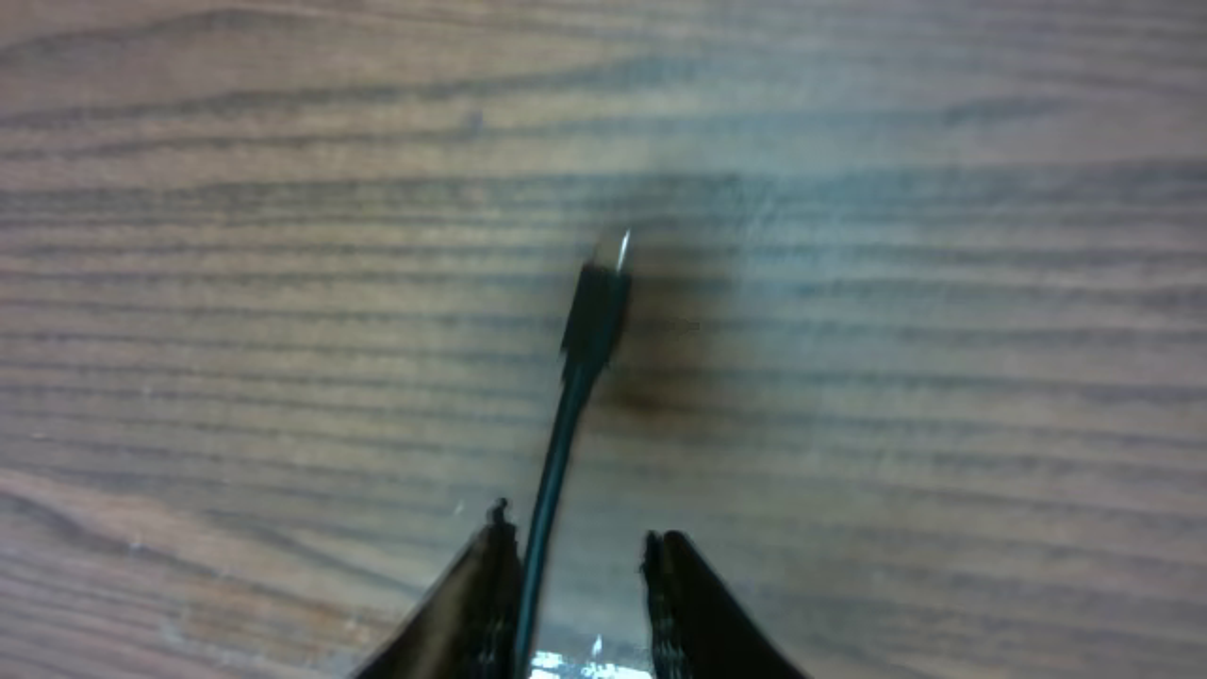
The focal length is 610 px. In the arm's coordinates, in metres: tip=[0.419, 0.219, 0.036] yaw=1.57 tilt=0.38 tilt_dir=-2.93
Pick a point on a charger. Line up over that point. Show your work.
Charger: at (566, 415)
Where the gripper would land: (614, 480)
Gap right in the picture ≈ -0.011 m
Gap up in the picture ≈ 0.015 m
Picture right, in the arm's axes = (cos(yaw), sin(yaw)) = (cos(1.57), sin(1.57)) = (0.001, 1.000)
Picture up, in the arm's axes = (-sin(yaw), cos(yaw)) = (-1.000, 0.001)
Move = gap right × picture right + gap up × picture up = -0.011 × (0.001, 1.000) + 0.015 × (-1.000, 0.001) = (-0.015, -0.011) m
Target = tip + move = (0.419, 0.219) + (-0.015, -0.011) = (0.404, 0.208) m
Length of the move = √((-0.015)² + (-0.011)²) = 0.019 m
Lined up already (within 0.02 m)? 0.019 < 0.02, so yes
